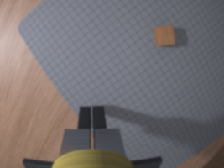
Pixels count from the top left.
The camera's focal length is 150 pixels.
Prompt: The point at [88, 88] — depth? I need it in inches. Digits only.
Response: 7.5

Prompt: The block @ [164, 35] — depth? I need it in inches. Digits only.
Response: 6.1

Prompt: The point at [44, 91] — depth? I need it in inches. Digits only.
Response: 7.8

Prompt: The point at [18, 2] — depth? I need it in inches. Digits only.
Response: 6.5

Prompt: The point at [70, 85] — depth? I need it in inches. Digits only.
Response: 7.5

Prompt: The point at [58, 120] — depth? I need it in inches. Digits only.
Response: 8.2

